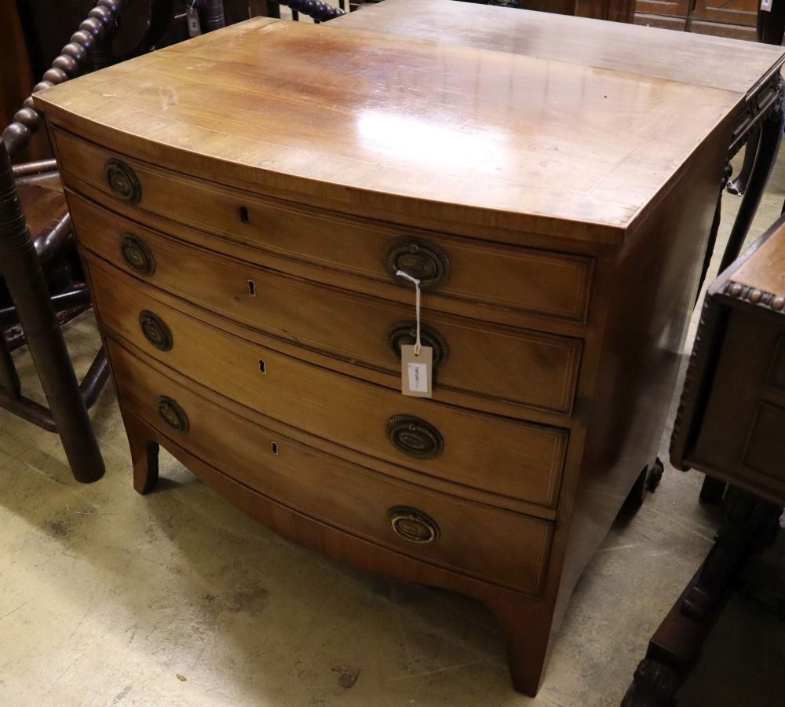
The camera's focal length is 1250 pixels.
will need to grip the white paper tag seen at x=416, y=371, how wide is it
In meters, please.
0.05 metres
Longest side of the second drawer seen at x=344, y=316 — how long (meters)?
0.80 metres
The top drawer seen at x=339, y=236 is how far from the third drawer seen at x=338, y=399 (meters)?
0.31 metres
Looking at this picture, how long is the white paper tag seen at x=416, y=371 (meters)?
0.08 metres
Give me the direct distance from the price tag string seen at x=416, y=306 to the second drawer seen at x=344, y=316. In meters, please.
0.14 metres
